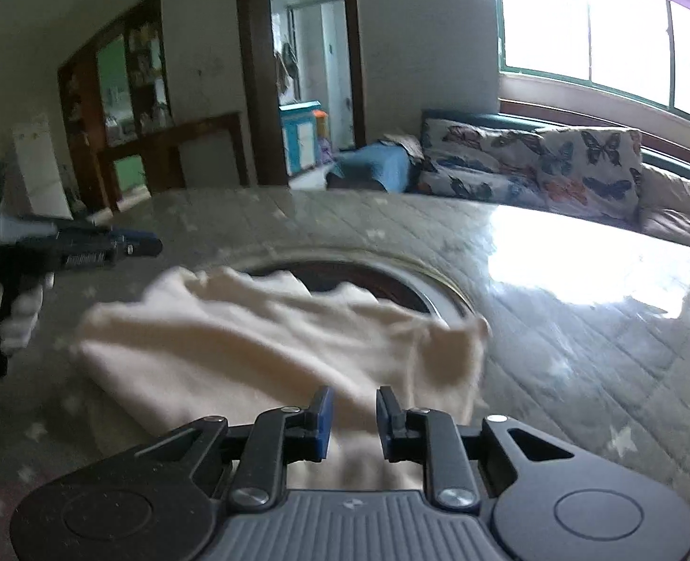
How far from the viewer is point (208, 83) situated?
2197 mm

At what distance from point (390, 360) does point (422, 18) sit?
6.638ft

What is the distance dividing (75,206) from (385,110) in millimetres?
3928

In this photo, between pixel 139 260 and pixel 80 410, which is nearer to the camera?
pixel 80 410

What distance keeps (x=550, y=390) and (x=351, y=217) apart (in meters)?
0.333

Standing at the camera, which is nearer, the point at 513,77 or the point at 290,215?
the point at 290,215

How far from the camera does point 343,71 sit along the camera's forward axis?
389.0cm

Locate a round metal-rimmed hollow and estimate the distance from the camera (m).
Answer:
(400,280), 0.325 m

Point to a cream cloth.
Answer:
(259, 341)

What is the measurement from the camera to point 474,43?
58.19 inches

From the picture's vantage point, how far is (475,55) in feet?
4.961

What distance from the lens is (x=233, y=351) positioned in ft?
0.631

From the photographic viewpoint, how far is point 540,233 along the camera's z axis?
396mm

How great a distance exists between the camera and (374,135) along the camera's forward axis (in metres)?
1.975

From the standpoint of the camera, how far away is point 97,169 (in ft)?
10.733

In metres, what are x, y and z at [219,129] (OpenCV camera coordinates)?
(-0.857, -1.044, 2.142)

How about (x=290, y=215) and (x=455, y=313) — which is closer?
(x=455, y=313)

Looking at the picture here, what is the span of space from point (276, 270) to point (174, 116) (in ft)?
9.234

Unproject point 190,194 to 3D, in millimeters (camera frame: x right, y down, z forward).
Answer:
(-320, -182, 665)
